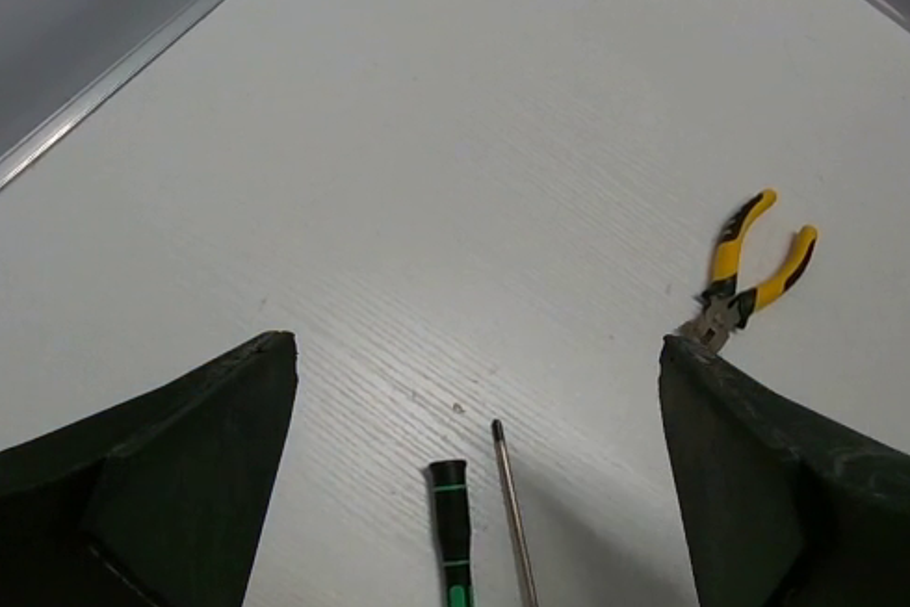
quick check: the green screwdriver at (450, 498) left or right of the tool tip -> The green screwdriver at (450, 498)? left.
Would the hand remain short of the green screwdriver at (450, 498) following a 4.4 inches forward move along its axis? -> No
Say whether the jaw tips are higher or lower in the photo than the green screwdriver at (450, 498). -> In the photo, the jaw tips appear higher than the green screwdriver at (450, 498).
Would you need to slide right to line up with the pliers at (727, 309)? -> Yes
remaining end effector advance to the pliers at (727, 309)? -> I'd say 0.181 metres.
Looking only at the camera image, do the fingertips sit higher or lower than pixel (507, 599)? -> In the camera image, the fingertips appear higher than pixel (507, 599).
